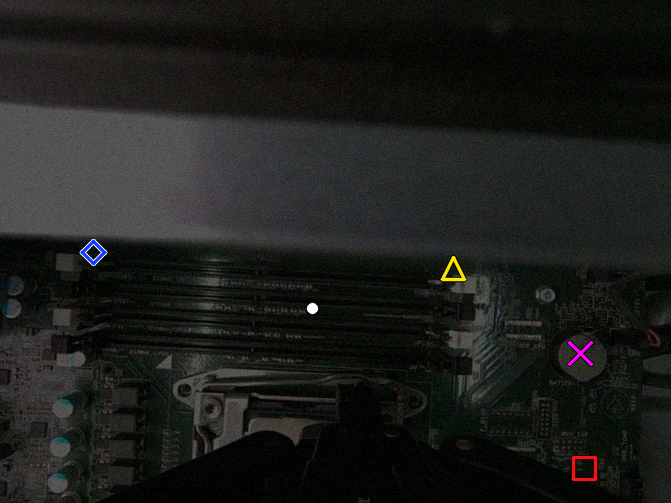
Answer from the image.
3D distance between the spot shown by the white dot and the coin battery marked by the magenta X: 109 millimeters.
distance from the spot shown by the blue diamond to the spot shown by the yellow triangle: 142 millimeters.
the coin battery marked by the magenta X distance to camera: 166 millimeters.
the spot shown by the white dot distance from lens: 169 millimeters.
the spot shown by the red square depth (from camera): 171 millimeters.
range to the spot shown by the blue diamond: 159 millimeters.
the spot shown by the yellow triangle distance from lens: 169 millimeters.
